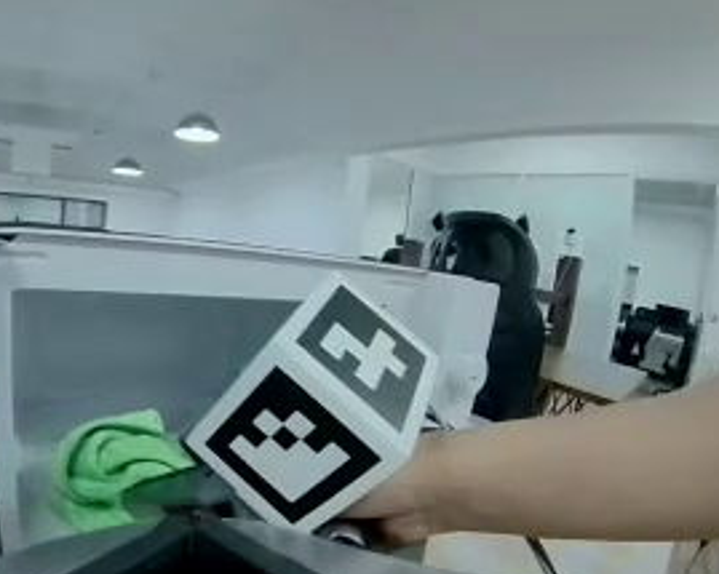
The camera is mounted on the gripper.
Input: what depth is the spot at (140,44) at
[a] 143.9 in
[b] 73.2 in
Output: [a]
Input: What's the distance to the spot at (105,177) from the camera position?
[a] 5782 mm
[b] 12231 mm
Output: [a]
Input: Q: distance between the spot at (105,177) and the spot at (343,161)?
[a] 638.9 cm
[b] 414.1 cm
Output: [b]
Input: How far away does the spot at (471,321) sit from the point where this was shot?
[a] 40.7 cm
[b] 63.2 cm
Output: [a]
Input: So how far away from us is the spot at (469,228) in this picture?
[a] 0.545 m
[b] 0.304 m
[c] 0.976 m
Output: [c]
